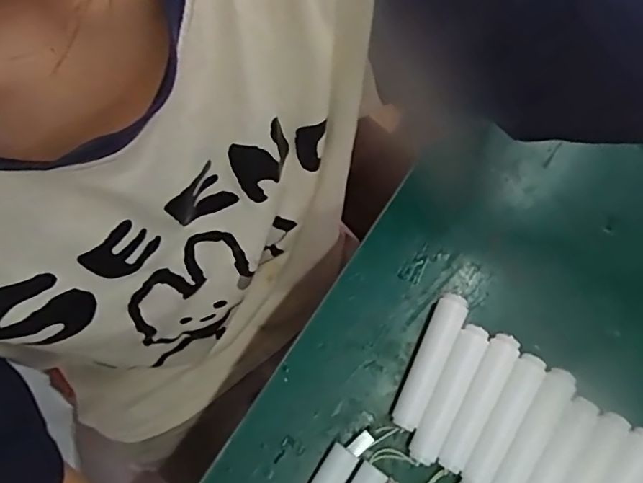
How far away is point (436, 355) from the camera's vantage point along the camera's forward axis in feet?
1.08

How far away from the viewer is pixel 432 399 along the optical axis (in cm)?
32.3

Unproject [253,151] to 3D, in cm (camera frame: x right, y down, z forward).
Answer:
(-3.6, -4.7, 27.2)

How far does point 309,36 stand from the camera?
23.4 centimetres

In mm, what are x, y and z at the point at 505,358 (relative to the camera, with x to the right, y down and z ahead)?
(116, 74, 328)

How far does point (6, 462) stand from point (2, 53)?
202 millimetres

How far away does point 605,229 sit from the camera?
0.38 metres

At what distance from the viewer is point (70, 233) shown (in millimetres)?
225

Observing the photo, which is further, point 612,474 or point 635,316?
point 635,316

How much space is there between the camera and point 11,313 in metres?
0.23

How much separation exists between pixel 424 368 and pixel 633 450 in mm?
134

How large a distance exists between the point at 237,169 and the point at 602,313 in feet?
0.87

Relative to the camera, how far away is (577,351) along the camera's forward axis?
1.131 feet

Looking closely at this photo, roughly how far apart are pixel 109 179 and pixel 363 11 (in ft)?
0.44

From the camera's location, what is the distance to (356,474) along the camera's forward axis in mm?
309

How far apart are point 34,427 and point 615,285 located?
0.37m

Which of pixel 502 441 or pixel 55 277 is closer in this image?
pixel 55 277

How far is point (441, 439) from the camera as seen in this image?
0.32 m

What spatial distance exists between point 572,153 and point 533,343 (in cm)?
15.2

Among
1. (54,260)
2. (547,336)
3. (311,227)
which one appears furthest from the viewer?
(311,227)

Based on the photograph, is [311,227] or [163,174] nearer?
[163,174]

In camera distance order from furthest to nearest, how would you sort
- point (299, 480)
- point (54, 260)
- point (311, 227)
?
point (311, 227) → point (299, 480) → point (54, 260)

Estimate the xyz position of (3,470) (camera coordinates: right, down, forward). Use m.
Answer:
(-0.158, 0.114, 0.260)
